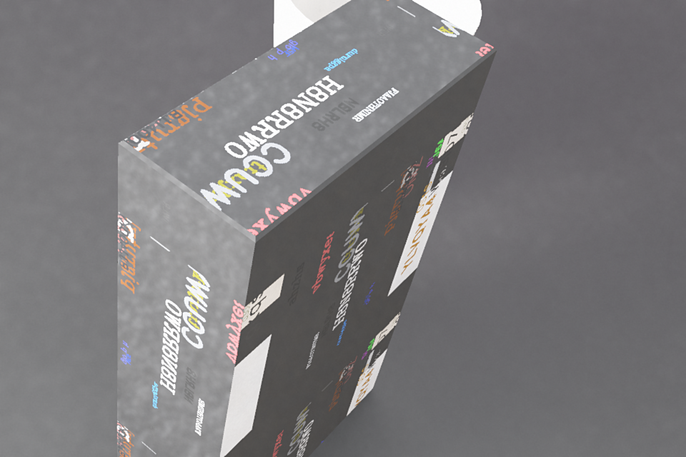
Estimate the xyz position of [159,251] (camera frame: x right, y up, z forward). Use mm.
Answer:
(-41, -5, 211)

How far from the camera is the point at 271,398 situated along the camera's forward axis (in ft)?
0.843

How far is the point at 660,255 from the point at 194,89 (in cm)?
23.8

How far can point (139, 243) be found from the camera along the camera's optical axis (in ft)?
0.705

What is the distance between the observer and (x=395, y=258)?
281 mm

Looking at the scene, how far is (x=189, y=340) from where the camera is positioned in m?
0.225

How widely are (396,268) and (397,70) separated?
0.254 feet

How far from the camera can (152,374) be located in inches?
9.75

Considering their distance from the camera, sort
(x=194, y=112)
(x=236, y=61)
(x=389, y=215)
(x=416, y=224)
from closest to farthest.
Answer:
(x=194, y=112) → (x=389, y=215) → (x=416, y=224) → (x=236, y=61)

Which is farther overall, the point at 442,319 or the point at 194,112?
the point at 442,319

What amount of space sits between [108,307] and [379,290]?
13.1cm

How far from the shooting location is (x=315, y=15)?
39.5 cm

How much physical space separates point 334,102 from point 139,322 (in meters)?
0.074

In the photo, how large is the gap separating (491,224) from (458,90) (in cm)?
20.5

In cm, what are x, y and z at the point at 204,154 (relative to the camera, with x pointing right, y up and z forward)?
(-2.9, 1.6, 19.9)

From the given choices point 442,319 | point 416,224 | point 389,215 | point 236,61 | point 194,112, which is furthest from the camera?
point 236,61

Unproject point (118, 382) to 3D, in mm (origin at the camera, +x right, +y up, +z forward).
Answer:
(-63, -43, 264)

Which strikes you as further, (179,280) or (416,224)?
(416,224)

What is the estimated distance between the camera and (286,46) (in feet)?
0.752

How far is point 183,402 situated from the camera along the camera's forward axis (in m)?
0.245

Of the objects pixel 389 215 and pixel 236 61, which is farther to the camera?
pixel 236 61

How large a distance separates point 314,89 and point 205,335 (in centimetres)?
6.3

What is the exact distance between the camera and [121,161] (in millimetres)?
201
